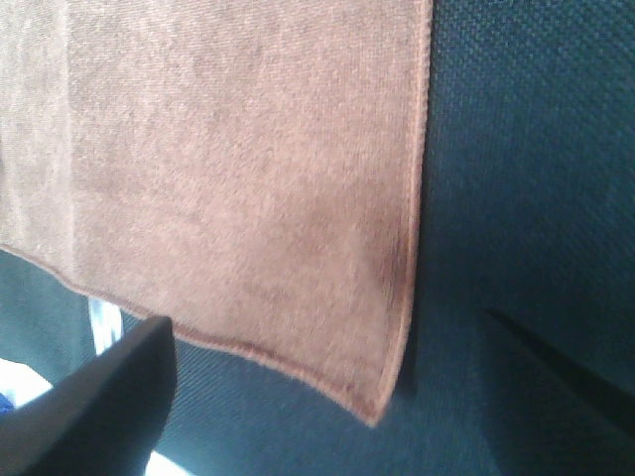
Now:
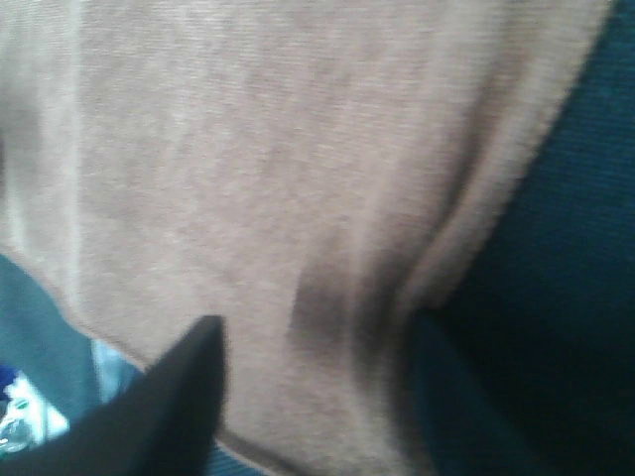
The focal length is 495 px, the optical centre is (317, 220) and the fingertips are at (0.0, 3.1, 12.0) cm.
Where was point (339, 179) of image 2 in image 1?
[263, 122]
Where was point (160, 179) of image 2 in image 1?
[134, 154]
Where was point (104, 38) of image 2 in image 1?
[87, 49]
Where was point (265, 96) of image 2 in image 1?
[207, 73]
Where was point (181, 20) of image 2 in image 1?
[142, 29]
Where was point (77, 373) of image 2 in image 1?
[72, 333]
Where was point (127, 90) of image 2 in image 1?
[106, 88]
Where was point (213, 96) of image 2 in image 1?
[170, 81]
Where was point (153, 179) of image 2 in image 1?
[128, 155]
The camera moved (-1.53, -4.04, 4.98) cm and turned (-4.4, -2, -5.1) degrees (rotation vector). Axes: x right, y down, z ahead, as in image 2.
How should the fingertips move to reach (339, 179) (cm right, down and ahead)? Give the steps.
Same point in image 1: (263, 122)
Lens distortion: small
Without the rotation = (263, 122) rotated by (4.4, 2, 5.1) degrees = (290, 78)
Parallax in y = 78 − 179 = -101 px
Pixels from centre = 78 − 220 = -142 px
Depth = (focal length × move down − pixels from centre × move ahead) / parallax = (495 × (-4.04) − (-142) × 4.98) / (-101) = (-1999.8 − (-707.16)) / (-101) = -1292.64 / (-101) = 12.8 cm
Right of the camera = (x − centre x) × depth / focal length = (339 − 317) × 12.8 / 495 = 0.6 cm
Down from the camera = (y − centre y) × depth / focal length = (179 − 220) × 12.8 / 495 = -1.1 cm
From the fingertips = (right, down, depth) − fingertips = (0.6, -1.1, 12.8) − (0.0, 3.1, 12.0) = (0.6, -4.2, 0.8) cm
Between the fingers? no
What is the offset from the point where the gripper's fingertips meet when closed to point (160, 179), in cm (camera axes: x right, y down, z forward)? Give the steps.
Same point in image 1: (134, 154)
Lens distortion: small
Without the rotation = (134, 154) rotated by (4.4, 2, 5.1) degrees = (159, 101)
Parallax in y = 101 − 179 = -78 px
Pixels from centre = 101 − 220 = -119 px
Depth = (focal length × move down − pixels from centre × move ahead) / parallax = (495 × (-4.04) − (-119) × 4.98) / (-78) = (-1999.8 − (-592.62)) / (-78) = -1407.18 / (-78) = 18.0 cm
Right of the camera = (x − centre x) × depth / focal length = (160 − 317) × 18.0 / 495 = -5.7 cm
Down from the camera = (y − centre y) × depth / focal length = (179 − 220) × 18.0 / 495 = -1.5 cm
From the fingertips = (right, down, depth) − fingertips = (-5.7, -1.5, 18.0) − (0.0, 3.1, 12.0) = (-5.7, -4.6, 6.0) cm
Between the fingers? no
